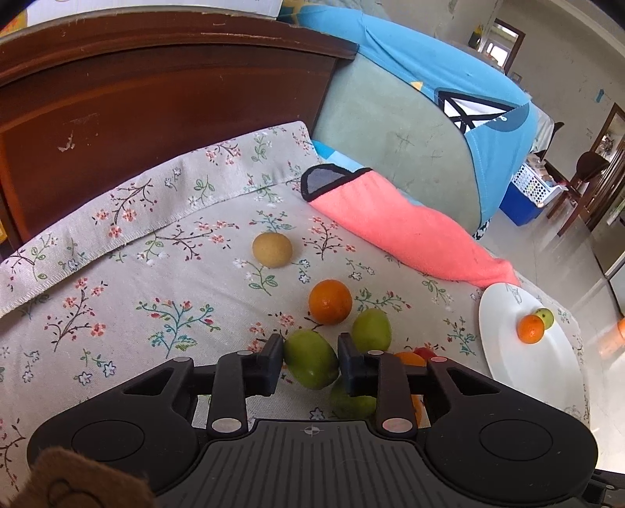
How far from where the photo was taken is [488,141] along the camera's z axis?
31.7 centimetres

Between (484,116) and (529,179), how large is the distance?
1.427 metres

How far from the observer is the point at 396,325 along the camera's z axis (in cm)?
22.4

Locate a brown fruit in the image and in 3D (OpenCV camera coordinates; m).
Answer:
[272, 250], at (-0.030, -0.015, 0.214)

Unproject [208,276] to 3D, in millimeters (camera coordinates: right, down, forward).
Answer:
(-77, 4, 204)

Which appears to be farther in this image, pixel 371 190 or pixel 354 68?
pixel 354 68

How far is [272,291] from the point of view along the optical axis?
0.211m

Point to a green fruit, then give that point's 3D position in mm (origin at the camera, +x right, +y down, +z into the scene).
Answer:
(311, 365), at (-1, 45, 134)

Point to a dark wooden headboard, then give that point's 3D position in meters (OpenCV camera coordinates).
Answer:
[156, 98], at (-0.131, -0.145, 0.188)

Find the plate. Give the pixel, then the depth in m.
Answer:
[504, 360], 0.226 m

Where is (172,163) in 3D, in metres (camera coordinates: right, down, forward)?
(-0.127, -0.097, 0.231)

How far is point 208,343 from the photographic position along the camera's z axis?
0.557 ft

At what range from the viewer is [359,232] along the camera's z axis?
0.281 metres

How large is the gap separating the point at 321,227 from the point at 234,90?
17.2 cm

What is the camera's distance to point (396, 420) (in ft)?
0.207

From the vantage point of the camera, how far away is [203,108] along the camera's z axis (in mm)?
238

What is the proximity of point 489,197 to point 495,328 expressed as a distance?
21.2 cm

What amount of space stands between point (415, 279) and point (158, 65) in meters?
0.302

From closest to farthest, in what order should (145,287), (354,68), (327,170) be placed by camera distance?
(145,287) → (327,170) → (354,68)

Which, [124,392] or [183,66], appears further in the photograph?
[183,66]

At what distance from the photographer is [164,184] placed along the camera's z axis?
0.221 meters
